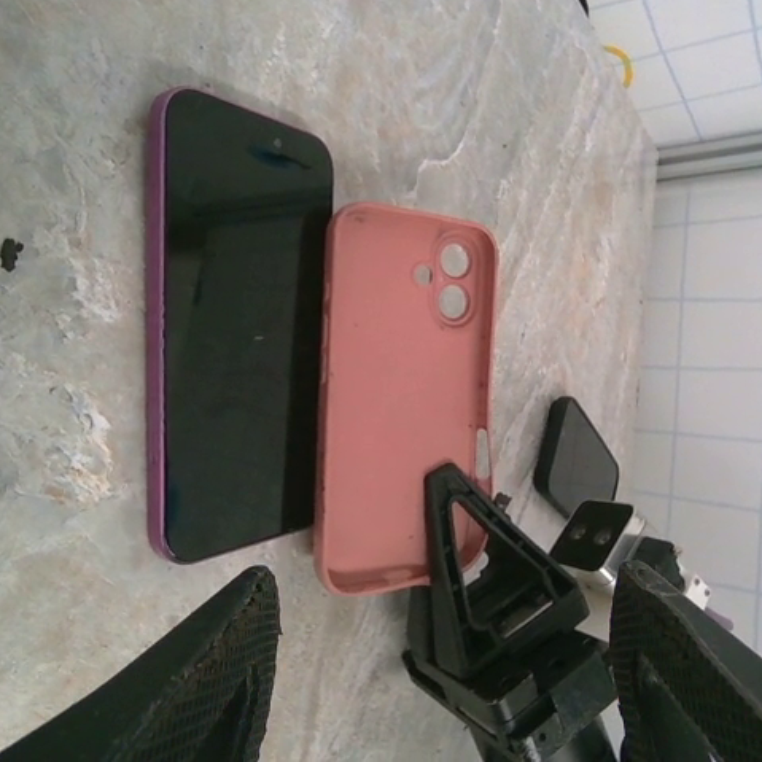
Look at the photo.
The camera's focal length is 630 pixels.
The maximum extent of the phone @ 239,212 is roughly 14.5 cm.
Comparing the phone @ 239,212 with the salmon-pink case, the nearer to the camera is the phone.
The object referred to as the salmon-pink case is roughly 15.1 cm long.
